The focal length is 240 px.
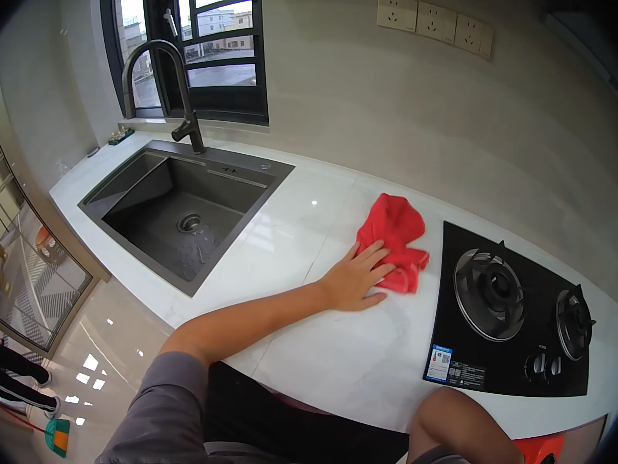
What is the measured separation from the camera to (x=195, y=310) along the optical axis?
1.293ft

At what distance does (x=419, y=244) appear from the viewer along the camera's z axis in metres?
0.50

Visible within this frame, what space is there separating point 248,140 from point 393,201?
54.4 cm

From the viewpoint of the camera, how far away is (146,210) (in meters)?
0.87

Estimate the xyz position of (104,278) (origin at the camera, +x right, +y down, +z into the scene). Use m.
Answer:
(-1.519, 0.336, 1.244)

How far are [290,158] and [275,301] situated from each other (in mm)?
492

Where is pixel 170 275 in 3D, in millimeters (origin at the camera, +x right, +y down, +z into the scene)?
(-293, 92, 435)

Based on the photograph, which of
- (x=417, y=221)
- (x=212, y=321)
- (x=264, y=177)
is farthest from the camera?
(x=264, y=177)

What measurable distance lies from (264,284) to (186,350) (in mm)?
202

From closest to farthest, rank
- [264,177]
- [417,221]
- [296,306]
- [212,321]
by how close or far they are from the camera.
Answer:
[212,321], [296,306], [417,221], [264,177]

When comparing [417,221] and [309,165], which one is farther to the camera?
[309,165]

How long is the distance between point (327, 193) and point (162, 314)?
1.575ft

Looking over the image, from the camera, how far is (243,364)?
0.33 metres

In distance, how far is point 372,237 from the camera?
46.5cm

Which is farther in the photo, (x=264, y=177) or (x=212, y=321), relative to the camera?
(x=264, y=177)

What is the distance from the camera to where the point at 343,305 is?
38.6 centimetres

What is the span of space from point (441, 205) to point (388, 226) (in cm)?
26.9

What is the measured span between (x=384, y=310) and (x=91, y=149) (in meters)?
1.62

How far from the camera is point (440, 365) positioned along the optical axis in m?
0.32

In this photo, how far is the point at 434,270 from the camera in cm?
46.2

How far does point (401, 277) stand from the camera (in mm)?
405

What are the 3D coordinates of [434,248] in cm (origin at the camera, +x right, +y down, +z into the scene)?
(29.3, 3.8, 49.9)
